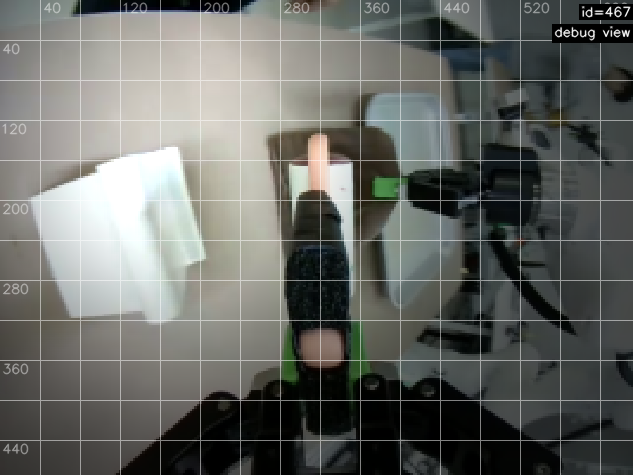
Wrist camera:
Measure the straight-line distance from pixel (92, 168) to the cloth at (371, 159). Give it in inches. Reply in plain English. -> Roughly 10.8 inches in a straight line.
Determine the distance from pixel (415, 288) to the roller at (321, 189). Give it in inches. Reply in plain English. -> They're about 21.9 inches apart.
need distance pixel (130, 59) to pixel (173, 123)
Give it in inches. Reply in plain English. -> 2.9 inches
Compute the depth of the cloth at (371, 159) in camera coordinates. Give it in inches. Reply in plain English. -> Maybe 14.6 inches.
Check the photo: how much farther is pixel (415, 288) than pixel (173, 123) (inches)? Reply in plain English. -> That's about 14.7 inches.
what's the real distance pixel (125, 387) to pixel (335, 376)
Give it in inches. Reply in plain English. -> The distance is about 10.6 inches.
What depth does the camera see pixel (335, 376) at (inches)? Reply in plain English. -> Pixel (335, 376) sits about 4.3 inches away.
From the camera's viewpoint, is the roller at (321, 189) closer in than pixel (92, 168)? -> Yes
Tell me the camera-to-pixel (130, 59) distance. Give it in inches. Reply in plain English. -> Somewhere near 9.8 inches.
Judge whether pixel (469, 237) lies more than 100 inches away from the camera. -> No
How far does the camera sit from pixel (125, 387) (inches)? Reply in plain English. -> Looks like 11.1 inches.
